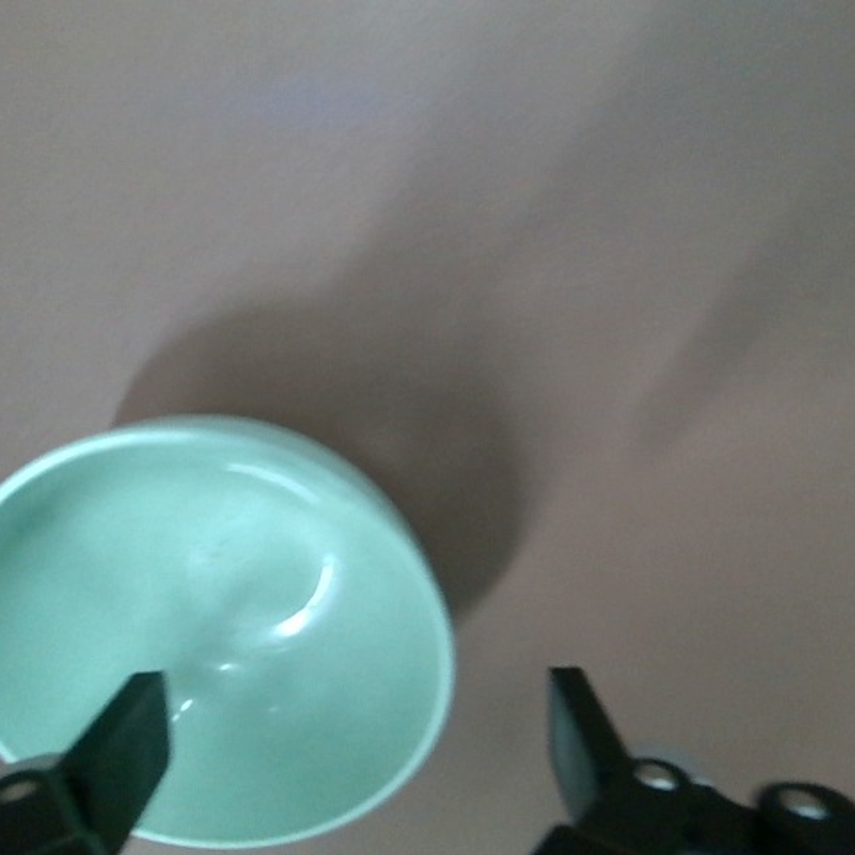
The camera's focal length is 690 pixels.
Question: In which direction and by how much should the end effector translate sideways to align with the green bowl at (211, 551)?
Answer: left 50 millimetres

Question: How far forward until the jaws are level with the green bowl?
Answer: roughly 56 millimetres

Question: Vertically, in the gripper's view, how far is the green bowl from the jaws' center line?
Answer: up 15 millimetres

